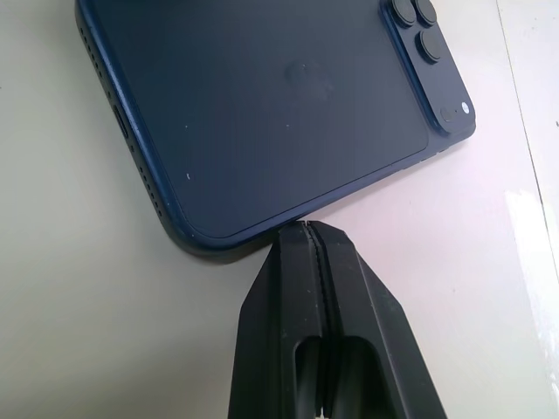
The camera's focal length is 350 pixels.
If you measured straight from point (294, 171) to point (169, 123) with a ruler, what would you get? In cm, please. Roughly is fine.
about 4 centimeters
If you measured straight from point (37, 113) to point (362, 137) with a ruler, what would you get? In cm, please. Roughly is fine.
about 9 centimeters
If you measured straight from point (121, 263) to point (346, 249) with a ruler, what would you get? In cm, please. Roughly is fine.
about 5 centimeters
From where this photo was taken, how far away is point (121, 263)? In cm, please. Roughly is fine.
about 9 centimeters
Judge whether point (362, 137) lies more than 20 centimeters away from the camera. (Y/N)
N
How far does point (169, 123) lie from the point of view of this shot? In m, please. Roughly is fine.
about 0.08 meters
